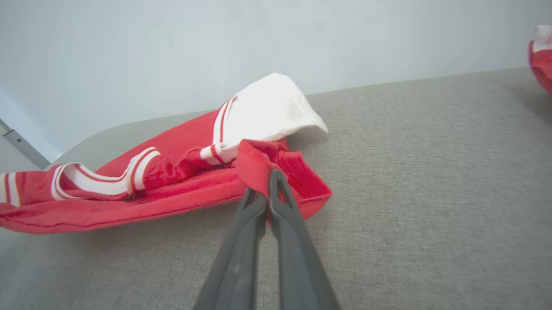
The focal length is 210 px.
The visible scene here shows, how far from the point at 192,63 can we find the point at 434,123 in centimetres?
52.0

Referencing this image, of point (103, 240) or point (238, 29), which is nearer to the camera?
point (103, 240)

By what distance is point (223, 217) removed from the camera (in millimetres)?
176

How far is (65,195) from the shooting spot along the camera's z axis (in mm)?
196

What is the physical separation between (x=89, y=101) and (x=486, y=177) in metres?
0.967

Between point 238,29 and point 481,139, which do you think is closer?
point 481,139

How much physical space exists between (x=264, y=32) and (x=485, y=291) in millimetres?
492

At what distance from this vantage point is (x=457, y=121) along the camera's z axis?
199 millimetres

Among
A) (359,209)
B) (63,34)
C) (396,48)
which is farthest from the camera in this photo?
(63,34)

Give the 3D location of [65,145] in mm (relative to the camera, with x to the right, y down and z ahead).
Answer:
(-911, -40, 894)

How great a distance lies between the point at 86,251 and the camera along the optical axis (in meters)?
0.188

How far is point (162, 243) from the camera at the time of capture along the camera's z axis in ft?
0.565

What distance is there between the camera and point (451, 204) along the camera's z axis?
0.139 metres

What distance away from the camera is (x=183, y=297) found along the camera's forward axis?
0.138m

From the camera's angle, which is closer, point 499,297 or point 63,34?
point 499,297

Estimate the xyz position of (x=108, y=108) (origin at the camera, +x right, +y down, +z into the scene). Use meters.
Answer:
(-0.552, -0.154, 0.692)

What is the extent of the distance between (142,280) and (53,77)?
88.0 centimetres

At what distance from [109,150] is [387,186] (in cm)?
41.1

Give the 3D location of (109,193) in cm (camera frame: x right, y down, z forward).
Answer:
(-15.2, 3.6, 19.2)

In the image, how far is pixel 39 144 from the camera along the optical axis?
2.907 ft

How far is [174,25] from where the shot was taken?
0.474 m

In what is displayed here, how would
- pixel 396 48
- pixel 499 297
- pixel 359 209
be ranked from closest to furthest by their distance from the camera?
pixel 499 297
pixel 359 209
pixel 396 48

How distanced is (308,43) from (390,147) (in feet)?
1.101
